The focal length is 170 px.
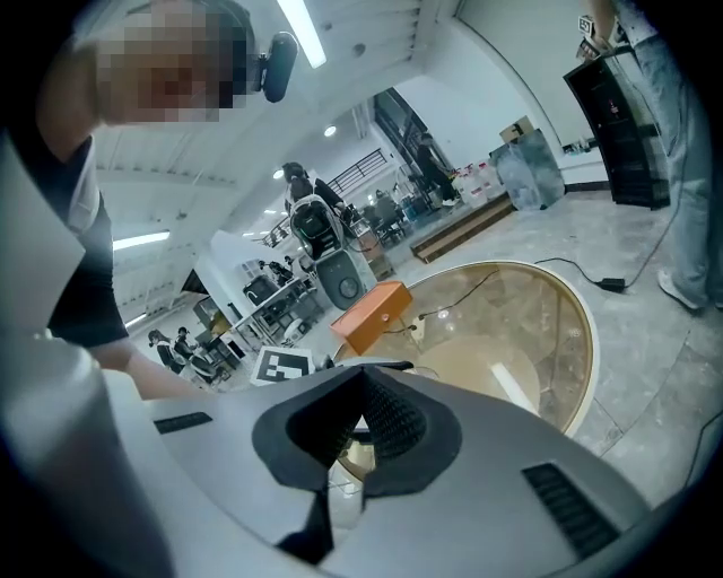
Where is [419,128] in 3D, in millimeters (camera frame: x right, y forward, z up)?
(1596, 3676, 4368)

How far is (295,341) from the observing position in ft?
8.18

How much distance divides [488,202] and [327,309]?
126.31 inches

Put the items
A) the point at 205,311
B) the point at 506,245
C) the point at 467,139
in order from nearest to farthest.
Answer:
1. the point at 506,245
2. the point at 467,139
3. the point at 205,311

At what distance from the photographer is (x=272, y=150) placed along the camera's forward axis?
229.4cm

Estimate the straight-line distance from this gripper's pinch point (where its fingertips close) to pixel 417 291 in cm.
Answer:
55.2

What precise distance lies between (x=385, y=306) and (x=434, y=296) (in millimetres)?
208

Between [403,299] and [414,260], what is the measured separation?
2150mm

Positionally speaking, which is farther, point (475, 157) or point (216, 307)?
point (216, 307)

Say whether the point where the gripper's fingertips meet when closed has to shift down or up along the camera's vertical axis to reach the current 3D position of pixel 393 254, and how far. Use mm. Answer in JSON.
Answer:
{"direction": "up", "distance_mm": 522}

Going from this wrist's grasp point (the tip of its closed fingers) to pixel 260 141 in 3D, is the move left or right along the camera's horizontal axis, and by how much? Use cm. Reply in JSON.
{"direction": "left", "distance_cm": 159.9}

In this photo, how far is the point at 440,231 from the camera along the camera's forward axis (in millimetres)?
2261

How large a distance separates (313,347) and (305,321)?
103.1cm

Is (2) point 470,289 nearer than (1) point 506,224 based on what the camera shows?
Yes

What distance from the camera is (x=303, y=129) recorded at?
2180mm

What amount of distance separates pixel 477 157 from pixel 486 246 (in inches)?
88.44

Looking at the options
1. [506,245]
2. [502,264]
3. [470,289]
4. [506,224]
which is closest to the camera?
[502,264]

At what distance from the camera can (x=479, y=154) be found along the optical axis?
7.224 ft

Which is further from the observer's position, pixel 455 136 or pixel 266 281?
pixel 266 281

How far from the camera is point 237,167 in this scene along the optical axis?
2139 mm

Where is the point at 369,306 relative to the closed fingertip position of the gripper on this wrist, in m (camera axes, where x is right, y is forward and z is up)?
(0.028, 0.411, -0.019)

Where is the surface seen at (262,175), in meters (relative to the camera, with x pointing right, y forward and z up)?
(-1.879, 2.608, 2.015)

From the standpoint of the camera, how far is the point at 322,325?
2.47m

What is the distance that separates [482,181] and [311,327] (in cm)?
359.3

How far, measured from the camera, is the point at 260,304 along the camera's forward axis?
285.2cm

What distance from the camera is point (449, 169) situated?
12.838 feet

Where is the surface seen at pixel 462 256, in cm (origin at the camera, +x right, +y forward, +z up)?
(104.4, 162.7, 27.4)
